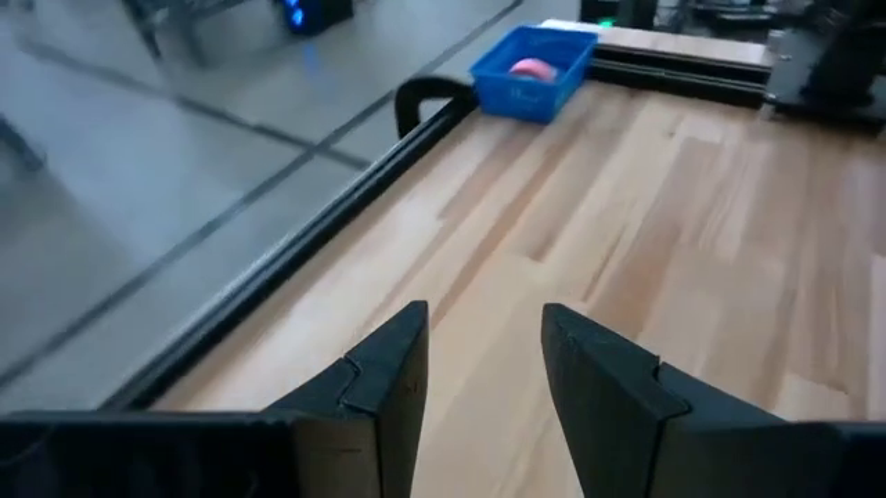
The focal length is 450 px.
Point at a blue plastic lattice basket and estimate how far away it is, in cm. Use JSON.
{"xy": [528, 98], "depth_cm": 52.1}
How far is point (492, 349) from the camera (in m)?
0.33
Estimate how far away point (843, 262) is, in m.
0.35
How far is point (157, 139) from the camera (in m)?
2.43
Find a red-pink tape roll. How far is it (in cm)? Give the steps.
Location: (533, 68)
Endpoints: (513, 64), (556, 72)
Size in pixels = sqrt((556 - 513)**2 + (72 - 64)**2) = 44 px
True size ~ 5.3 cm
Depth = focal length * true size / size in pixels = 450 * 5.3 / 44 = 54.2 cm
